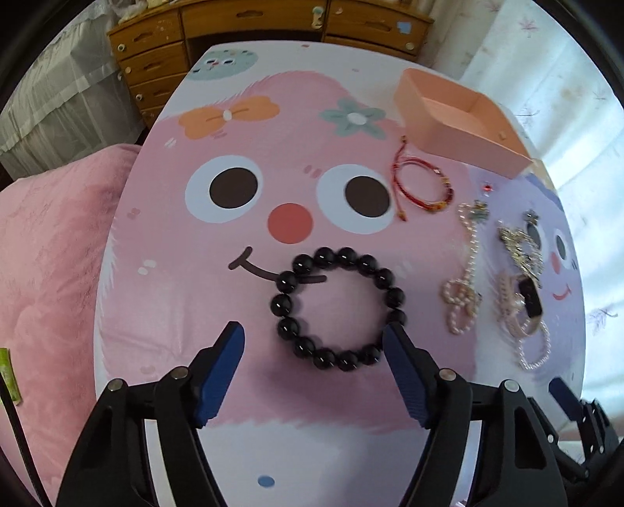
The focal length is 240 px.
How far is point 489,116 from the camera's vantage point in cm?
23.8

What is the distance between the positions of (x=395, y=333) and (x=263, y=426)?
112mm

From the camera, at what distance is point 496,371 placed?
15.9cm

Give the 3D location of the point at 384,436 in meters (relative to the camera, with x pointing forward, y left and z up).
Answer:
(0.139, -0.055, -0.128)

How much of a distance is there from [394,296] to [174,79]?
1088mm

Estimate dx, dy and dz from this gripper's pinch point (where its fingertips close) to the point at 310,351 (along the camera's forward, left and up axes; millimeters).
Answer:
(15, 0, -20)

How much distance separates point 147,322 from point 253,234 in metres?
0.11

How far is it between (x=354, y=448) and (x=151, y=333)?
0.17 m

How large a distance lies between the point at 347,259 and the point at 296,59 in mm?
316

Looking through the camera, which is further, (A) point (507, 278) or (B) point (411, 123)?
(B) point (411, 123)

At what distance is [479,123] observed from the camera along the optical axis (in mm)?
259

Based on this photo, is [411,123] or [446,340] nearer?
[446,340]

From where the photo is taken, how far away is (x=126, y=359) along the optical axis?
5.32 inches

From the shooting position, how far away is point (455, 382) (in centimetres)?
6.7

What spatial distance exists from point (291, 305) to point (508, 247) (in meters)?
0.22

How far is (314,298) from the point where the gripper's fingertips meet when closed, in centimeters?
3.6

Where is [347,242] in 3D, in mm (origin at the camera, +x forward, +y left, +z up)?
(179, -27, 17)

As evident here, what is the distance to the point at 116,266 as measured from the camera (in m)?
0.15

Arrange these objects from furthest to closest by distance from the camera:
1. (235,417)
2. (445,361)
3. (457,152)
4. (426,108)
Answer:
(457,152) > (426,108) > (445,361) > (235,417)

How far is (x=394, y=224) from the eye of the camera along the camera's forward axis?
18.8 cm

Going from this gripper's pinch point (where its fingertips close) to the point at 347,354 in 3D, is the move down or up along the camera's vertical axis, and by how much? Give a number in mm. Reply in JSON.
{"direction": "down", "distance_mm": 23}

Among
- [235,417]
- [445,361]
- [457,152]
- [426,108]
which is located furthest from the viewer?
[457,152]

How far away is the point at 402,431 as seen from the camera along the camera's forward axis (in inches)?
5.56

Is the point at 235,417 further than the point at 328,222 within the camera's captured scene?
No

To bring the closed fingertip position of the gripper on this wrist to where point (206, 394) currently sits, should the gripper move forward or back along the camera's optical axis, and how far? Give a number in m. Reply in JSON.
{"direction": "back", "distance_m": 0.062}

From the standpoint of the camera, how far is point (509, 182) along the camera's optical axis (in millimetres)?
232

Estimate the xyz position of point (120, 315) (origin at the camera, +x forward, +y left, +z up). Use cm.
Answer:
(14.4, 15.1, -4.1)
